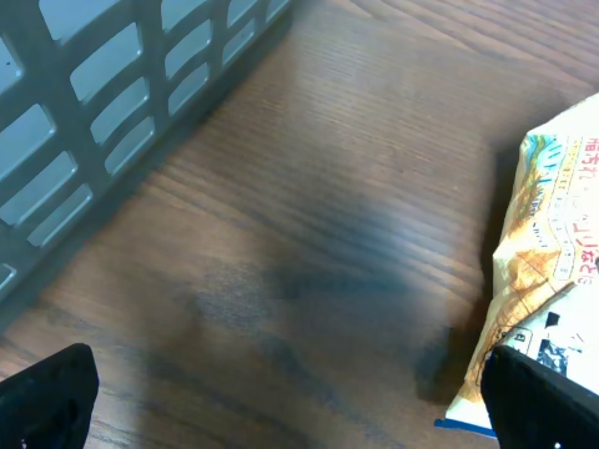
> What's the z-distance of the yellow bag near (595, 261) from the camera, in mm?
161 mm
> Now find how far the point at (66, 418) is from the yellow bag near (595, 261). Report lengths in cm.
18.6 cm
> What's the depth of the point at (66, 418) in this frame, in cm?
8.7 cm
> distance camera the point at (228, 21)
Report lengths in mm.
188 mm
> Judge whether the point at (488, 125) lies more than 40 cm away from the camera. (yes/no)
No
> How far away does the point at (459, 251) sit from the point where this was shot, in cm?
20.8 cm
